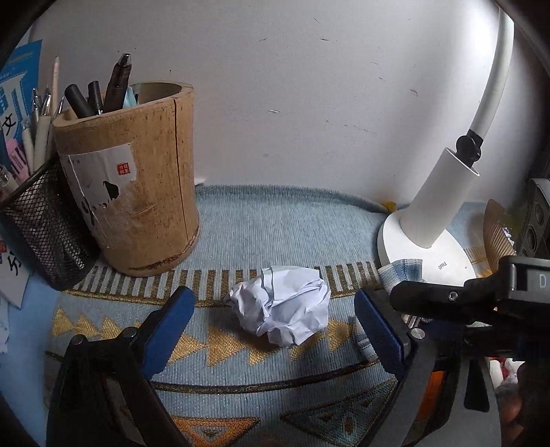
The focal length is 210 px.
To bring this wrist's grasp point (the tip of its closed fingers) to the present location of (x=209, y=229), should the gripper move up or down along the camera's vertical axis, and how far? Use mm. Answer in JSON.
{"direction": "up", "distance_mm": 35}

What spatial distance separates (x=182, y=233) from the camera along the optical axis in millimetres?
138

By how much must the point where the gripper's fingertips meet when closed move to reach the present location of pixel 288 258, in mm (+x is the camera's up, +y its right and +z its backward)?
(11, 13, -42)

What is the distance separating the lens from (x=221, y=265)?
6.22 inches

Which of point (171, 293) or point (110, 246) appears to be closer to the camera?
point (110, 246)

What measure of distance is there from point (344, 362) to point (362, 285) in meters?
0.069

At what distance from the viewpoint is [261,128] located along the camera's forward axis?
16.7 cm

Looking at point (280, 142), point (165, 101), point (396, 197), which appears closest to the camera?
point (165, 101)

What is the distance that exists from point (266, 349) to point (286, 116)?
0.178m

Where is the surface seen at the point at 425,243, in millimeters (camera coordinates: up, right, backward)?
(-15, 163, -181)

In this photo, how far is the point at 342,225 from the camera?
211mm

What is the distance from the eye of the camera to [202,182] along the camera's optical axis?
0.195 metres

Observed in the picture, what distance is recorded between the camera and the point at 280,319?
98 millimetres

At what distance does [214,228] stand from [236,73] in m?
0.132

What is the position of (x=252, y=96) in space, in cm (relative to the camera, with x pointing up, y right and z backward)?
(10.7, -1.6, -14.5)

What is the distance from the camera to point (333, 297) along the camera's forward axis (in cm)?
15.3

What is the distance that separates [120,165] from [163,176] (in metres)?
0.026

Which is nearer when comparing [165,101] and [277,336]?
[165,101]

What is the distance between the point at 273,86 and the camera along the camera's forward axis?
0.140 metres

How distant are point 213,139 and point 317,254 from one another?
13.5cm

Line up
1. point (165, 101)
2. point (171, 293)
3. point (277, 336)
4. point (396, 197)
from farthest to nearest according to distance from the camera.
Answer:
point (396, 197) → point (171, 293) → point (277, 336) → point (165, 101)

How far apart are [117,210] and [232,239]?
0.333ft

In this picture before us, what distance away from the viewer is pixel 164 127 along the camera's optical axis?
0.270 ft

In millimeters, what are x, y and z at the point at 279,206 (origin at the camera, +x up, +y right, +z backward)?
(23, 7, -213)

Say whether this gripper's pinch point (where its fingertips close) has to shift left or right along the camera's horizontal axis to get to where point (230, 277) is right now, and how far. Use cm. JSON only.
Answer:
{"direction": "left", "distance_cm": 3.1}

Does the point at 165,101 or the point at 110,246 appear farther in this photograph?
the point at 110,246

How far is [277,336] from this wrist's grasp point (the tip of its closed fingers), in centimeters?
3.7
